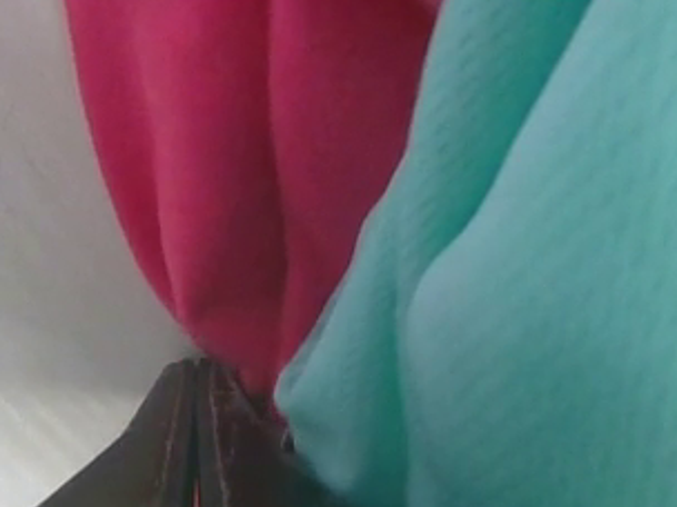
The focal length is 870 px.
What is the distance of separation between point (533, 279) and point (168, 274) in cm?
6.4

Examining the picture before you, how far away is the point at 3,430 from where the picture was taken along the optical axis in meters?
0.141

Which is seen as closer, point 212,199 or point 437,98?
point 437,98

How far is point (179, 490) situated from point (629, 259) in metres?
0.049

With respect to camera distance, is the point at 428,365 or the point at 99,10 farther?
the point at 99,10

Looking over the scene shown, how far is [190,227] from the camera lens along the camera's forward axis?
11.4 cm

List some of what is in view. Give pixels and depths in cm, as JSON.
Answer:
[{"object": "teal shirt", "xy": [646, 181], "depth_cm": 7.0}, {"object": "pink shirt", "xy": [201, 70], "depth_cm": 10.4}]

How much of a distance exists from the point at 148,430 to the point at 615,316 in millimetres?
59

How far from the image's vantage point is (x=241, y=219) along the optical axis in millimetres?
113

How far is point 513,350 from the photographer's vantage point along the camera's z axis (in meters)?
0.077

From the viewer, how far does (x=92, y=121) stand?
113 mm

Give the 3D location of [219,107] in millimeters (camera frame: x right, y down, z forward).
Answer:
(-15, -18, 106)

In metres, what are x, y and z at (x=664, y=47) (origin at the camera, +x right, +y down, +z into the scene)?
(0.023, -0.015, 0.068)

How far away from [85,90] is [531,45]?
0.060 m

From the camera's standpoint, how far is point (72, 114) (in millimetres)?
116

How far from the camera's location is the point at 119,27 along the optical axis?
0.106m

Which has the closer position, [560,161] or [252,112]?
[560,161]

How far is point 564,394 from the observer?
0.076 metres
